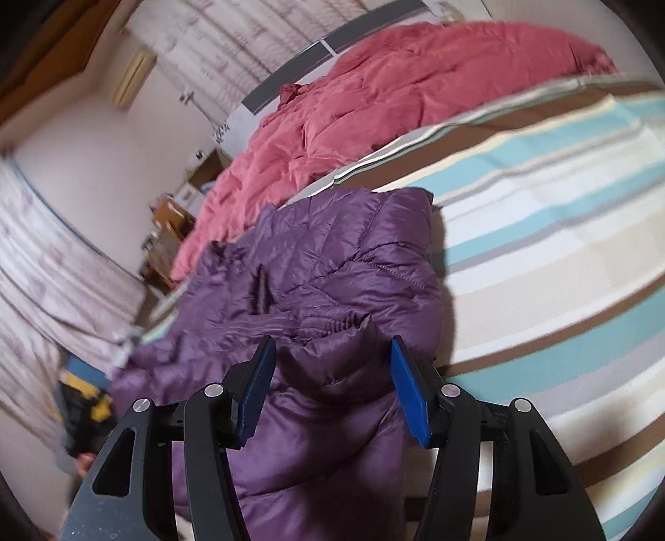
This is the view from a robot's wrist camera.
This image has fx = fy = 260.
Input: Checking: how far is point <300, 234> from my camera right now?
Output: 26.9 cm.
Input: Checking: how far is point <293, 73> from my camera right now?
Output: 165.0 cm.
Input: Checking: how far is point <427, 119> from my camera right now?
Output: 42.1 cm.
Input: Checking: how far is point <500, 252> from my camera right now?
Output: 16.1 cm.
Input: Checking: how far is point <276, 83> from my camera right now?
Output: 171.7 cm.
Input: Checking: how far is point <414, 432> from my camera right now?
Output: 7.2 cm.
